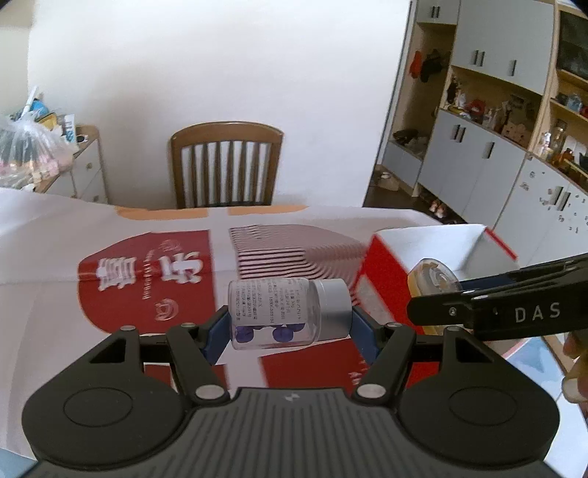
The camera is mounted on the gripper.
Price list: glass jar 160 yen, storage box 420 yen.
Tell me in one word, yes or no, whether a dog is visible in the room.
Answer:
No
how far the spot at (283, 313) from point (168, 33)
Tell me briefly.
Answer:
My estimate is 107.4 centimetres.
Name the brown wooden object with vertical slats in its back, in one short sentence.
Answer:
It is a chair.
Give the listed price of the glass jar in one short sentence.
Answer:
The glass jar costs 160 yen.
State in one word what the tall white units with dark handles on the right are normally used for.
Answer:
Storage
